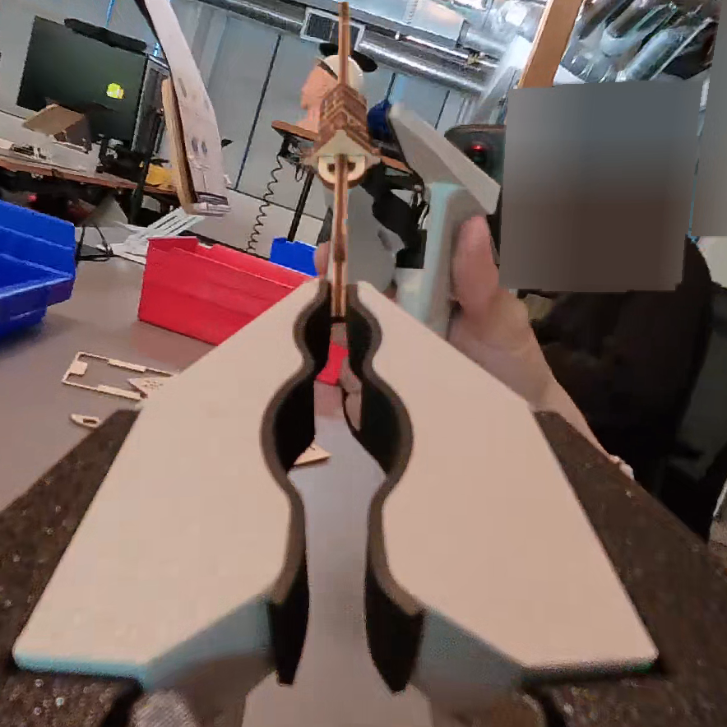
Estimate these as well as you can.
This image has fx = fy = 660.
Which one is more in the foreground, the point at 247,280 or the point at 94,220?
The point at 247,280.

Depth of the point at 38,414 from the viewer?
0.456 metres.

Quick check: how far is the point at 70,481 from the point at 94,220?
4.488 metres.

Is the point at 432,662 nearer than 0.03 metres to the camera or not? (Y/N)
N.

Is the separation between the point at 70,481 and the camera under 0.15 metres? (Y/N)
Y.

I want the one farther from the camera, the point at 127,358 or the point at 335,701.
The point at 127,358.

Based on this photo, what's the distance between the point at 247,280 and the point at 127,358?
0.198 metres.

